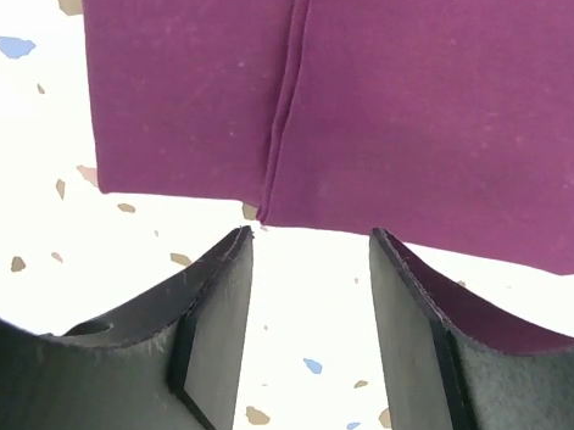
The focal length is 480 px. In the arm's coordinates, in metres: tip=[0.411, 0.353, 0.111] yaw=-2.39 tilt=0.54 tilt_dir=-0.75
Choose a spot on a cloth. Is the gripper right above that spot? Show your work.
Cloth: pixel (441, 62)
Spot straight below the gripper: (318, 163)
Gap right in the picture ≈ 0.051 m
Gap up in the picture ≈ 0.046 m
Picture right, in the arm's axes = (cos(yaw), sin(yaw)) = (cos(-2.39), sin(-2.39)) = (-0.731, -0.683)
Picture up, in the arm's axes = (-sin(yaw), cos(yaw)) = (0.683, -0.731)
Move = gap right × picture right + gap up × picture up = 0.051 × (-0.731, -0.683) + 0.046 × (0.683, -0.731) = (-0.006, -0.068) m
Goal = tip + move = (0.411, 0.353) + (-0.006, -0.068) = (0.405, 0.285) m
Length of the move = √((-0.006)² + (-0.068)²) = 0.068 m
Lined up (within 0.02 m)? 0.068 ≥ 0.02, so no
